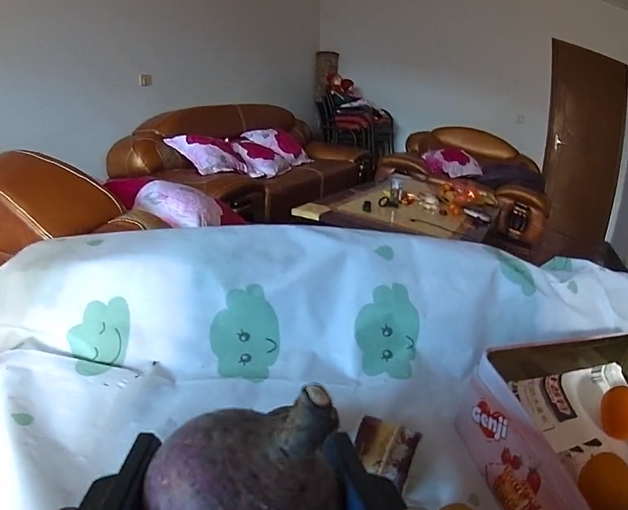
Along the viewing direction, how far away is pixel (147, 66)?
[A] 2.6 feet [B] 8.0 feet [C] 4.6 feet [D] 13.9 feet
[B] 8.0 feet
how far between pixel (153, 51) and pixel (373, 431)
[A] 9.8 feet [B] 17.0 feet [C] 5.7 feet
[A] 9.8 feet
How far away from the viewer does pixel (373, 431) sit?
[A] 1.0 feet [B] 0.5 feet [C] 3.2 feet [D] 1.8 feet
[B] 0.5 feet
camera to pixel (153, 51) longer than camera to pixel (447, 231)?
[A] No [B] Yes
[B] Yes
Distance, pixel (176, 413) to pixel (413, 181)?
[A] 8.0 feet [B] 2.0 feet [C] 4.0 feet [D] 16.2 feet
[A] 8.0 feet
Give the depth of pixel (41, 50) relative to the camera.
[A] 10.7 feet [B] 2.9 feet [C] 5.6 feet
[C] 5.6 feet
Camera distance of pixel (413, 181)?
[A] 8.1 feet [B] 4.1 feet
[A] 8.1 feet
